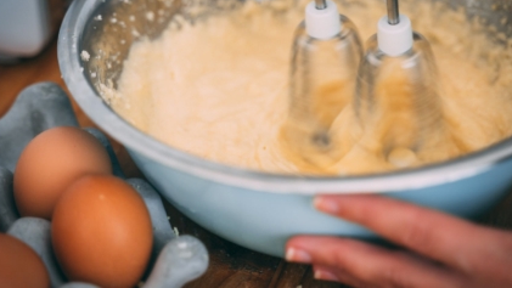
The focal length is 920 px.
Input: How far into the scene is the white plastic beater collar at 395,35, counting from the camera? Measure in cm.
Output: 44.2 centimeters, roughly.
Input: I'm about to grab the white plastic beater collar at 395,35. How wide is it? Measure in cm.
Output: I'd say 1.7 centimeters.
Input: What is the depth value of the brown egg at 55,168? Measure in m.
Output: Around 0.434 meters.
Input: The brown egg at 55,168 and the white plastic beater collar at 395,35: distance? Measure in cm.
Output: Best guess: 17.4 centimeters.
